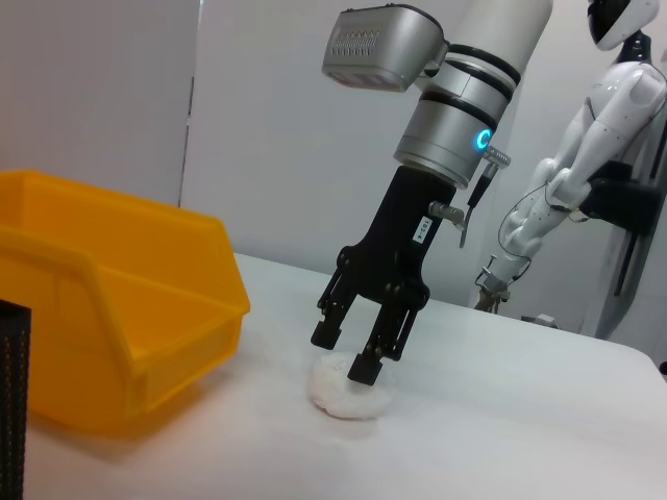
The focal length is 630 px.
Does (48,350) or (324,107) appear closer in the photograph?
(48,350)

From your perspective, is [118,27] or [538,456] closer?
[538,456]

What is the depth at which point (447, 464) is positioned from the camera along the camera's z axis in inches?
16.69

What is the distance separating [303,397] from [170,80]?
446 millimetres

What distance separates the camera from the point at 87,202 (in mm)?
496

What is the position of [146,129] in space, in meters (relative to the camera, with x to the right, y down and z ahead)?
(-0.207, -0.142, 0.735)

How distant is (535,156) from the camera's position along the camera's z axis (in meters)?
2.331

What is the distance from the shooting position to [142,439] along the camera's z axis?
394mm

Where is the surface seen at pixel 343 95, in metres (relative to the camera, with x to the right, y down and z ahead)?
(0.020, -0.189, 0.759)

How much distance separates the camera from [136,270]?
0.488 m

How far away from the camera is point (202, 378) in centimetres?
47.9

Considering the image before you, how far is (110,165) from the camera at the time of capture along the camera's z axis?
72.0 cm

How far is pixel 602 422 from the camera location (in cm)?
52.4

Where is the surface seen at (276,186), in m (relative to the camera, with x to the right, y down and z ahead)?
(-0.063, -0.084, 0.806)

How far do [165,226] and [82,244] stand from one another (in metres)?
0.078

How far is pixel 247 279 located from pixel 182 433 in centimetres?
32.7

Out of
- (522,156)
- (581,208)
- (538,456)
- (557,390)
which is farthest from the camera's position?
(522,156)

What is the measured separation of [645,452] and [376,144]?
1.437 ft

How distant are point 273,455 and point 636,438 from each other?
299 millimetres

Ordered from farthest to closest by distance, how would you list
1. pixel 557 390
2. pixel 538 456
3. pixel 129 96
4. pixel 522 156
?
pixel 522 156, pixel 129 96, pixel 557 390, pixel 538 456

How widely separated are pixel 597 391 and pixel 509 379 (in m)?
0.084

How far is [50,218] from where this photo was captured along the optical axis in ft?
1.672

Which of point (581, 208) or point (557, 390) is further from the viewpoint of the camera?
point (581, 208)
